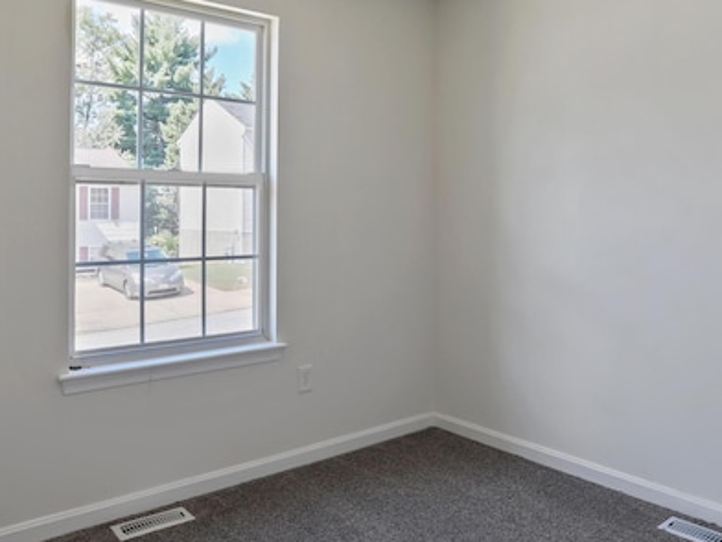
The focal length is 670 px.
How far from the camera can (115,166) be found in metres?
2.76

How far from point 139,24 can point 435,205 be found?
1.85 m

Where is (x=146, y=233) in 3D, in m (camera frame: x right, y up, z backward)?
(-0.91, 0.17, -2.87)

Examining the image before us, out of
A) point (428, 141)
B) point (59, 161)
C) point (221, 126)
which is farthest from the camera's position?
point (428, 141)

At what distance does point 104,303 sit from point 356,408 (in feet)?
4.64

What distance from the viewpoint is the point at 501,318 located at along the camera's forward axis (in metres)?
3.50

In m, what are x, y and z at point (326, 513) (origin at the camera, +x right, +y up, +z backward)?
(-0.14, -0.98, -2.87)

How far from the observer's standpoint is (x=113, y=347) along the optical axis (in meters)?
2.84

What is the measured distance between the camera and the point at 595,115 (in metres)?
2.98

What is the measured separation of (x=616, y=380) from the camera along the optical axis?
3.00 metres

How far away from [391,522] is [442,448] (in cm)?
85

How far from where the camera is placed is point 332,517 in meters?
2.83

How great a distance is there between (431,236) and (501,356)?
79cm

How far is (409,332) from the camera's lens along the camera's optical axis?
12.4 feet

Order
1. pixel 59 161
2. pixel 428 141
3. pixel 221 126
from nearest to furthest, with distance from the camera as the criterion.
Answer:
pixel 59 161 < pixel 221 126 < pixel 428 141

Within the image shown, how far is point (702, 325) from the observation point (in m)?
2.67

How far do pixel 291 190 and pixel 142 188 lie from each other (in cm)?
71

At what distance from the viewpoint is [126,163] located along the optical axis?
279 cm

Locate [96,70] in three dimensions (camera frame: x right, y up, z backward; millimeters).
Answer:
(-1067, 811, -2687)

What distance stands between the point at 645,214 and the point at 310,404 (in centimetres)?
181

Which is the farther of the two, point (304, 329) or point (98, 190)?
point (304, 329)

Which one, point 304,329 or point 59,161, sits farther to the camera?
point 304,329

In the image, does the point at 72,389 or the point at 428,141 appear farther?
the point at 428,141
